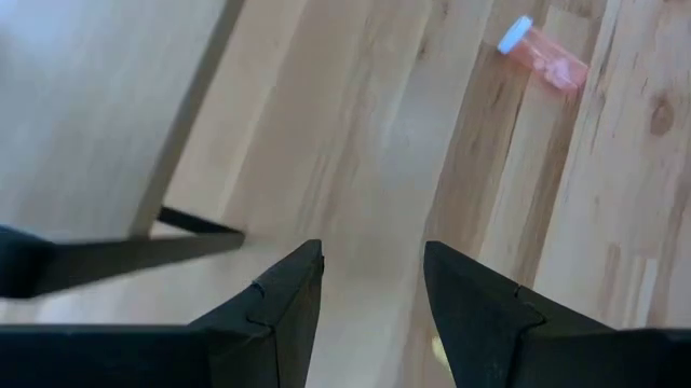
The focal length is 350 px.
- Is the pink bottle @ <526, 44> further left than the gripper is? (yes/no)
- no
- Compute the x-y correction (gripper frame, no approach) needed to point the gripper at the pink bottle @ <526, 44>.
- right by 4.9 in, then up by 2.9 in
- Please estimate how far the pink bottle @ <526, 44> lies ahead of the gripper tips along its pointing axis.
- 7.5 in
